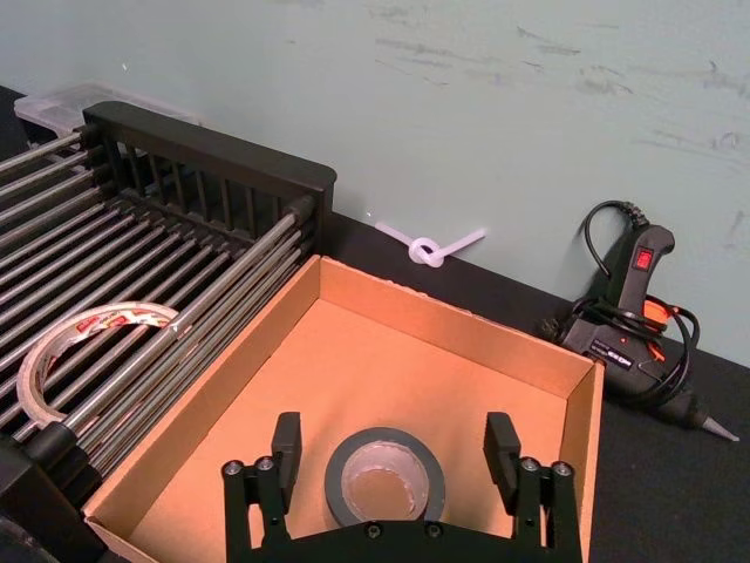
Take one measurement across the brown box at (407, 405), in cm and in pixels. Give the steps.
Physical size ≈ 22.8 cm
Opposite edges: (168, 412), (600, 400)
Size in the image = sqrt((600 - 168)^2 + (412 - 400)^2) = 432 px
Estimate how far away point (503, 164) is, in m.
0.334
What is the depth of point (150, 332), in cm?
30.2
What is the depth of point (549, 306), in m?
0.367
